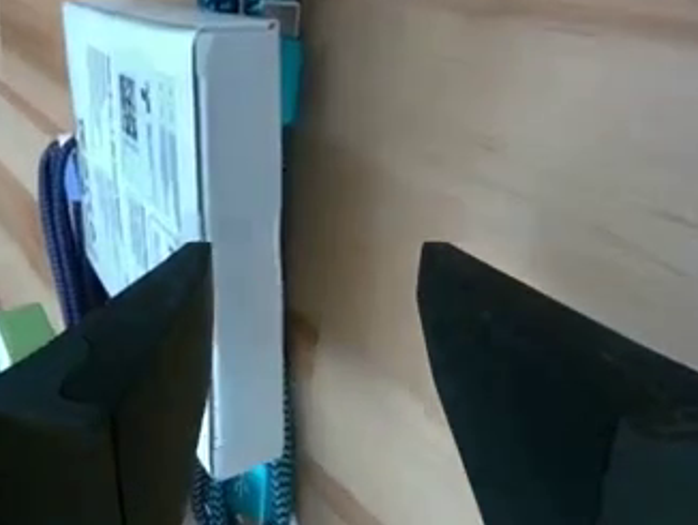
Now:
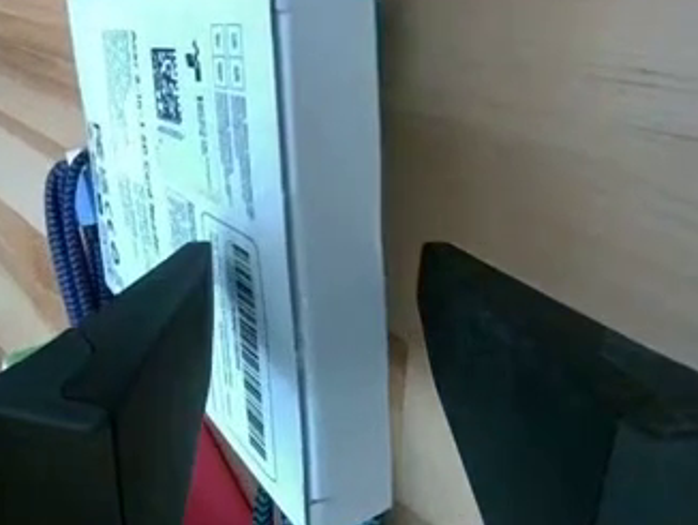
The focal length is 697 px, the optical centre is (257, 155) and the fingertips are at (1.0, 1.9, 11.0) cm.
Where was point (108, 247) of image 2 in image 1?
[87, 224]
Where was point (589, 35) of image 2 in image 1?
[454, 102]
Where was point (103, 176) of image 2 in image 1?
[85, 164]
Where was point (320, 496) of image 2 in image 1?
[221, 443]
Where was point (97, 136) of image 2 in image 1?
[81, 129]
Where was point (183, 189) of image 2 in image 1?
[137, 193]
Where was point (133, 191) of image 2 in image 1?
[105, 184]
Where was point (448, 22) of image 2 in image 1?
[357, 73]
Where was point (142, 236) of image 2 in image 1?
[111, 222]
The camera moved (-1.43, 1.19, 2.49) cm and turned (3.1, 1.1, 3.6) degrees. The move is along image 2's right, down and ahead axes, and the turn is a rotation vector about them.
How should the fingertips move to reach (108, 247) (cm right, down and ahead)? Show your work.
Match in image 1: (87, 224)
Lens distortion: small
Without the rotation = (87, 224) rotated by (-3.1, -1.1, -3.6) degrees = (77, 274)
Shift in x = 77 - 108 = -31 px
Pixels from centre = 77 - 257 = -180 px
Depth = (focal length * move right - pixels from centre * move ahead) / shift = (697 * (-1.43) - (-180) * 2.49) / (-31) = (-996.71 - (-448.2)) / (-31) = -548.51 / (-31) = 17.7 cm
Right of the camera = (x - centre x) * depth / focal length = (108 - 257) * 17.7 / 697 = -3.8 cm
Down from the camera = (y - centre y) * depth / focal length = (247 - 155) * 17.7 / 697 = 2.3 cm
Offset = (right, down, depth) - fingertips = (-3.8, 2.3, 17.7) - (1.0, 1.9, 11.0) = (-4.8, 0.4, 6.7) cm
Would closing now pinch that exact spot? no
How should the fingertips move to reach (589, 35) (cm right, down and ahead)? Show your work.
Match in image 1: (454, 102)
Lens distortion: small
Without the rotation = (454, 102) rotated by (-3.1, -1.1, -3.6) degrees = (437, 128)
Shift in x = 437 - 589 = -152 px
Pixels from centre = 437 - 257 = 180 px
Depth = (focal length * move right - pixels from centre * move ahead) / shift = (697 * (-1.43) - 180 * 2.49) / (-152) = (-996.71 - 448.2) / (-152) = -1444.91 / (-152) = 9.5 cm
Right of the camera = (x - centre x) * depth / focal length = (589 - 257) * 9.5 / 697 = 4.5 cm
Down from the camera = (y - centre y) * depth / focal length = (35 - 155) * 9.5 / 697 = -1.6 cm
Offset = (right, down, depth) - fingertips = (4.5, -1.6, 9.5) - (1.0, 1.9, 11.0) = (3.5, -3.5, -1.5) cm
Would closing now pinch that exact spot? no
